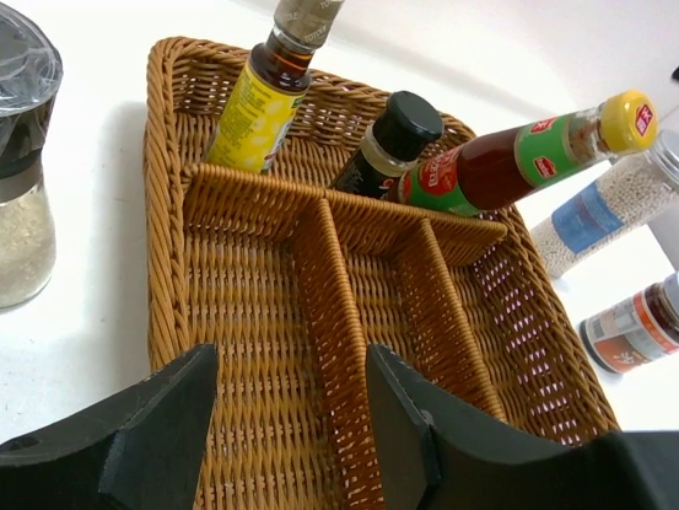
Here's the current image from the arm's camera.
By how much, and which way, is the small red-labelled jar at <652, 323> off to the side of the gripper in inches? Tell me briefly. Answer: 11.9 in right to line up with the small red-labelled jar at <652, 323>.
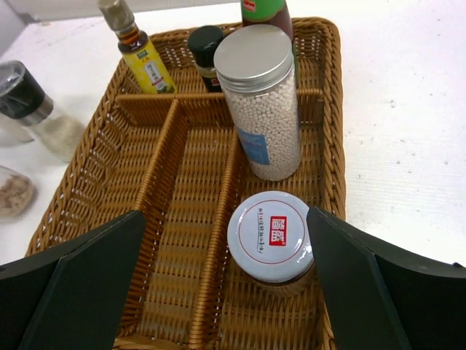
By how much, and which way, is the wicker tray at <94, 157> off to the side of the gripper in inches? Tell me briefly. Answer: 6.5 in left to line up with the wicker tray at <94, 157>.
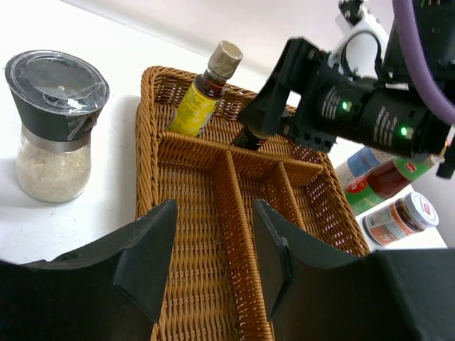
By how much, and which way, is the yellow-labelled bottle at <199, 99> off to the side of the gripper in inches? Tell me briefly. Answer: 0.8 in left to line up with the yellow-labelled bottle at <199, 99>.
